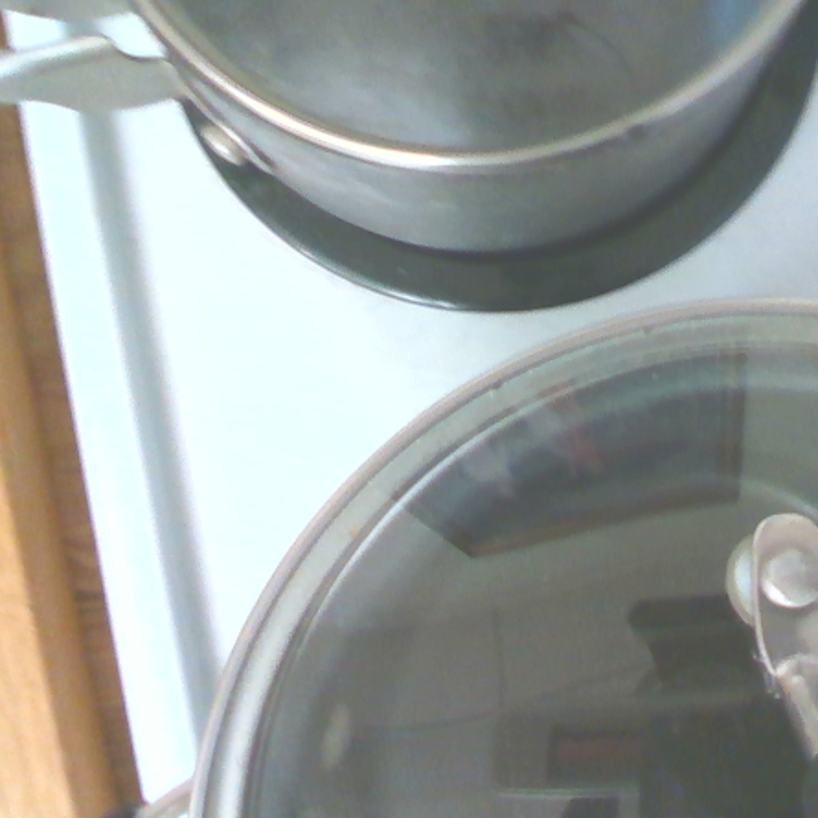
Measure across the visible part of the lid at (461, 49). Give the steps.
Physical size ≈ 12.3 cm
Edges: (171, 49), (758, 49)
Size in the image = 758 - 171 = 587 px
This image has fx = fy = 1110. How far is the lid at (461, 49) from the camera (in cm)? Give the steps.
Depth = focal length · physical size / size in the image = 1110 · 12.3 / 587 = 23.3 cm
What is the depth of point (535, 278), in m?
0.33
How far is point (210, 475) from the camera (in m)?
0.32
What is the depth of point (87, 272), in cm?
31.9
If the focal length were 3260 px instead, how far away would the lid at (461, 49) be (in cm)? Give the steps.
Depth = focal length · physical size / size in the image = 3260 · 12.3 / 587 = 68.3 cm
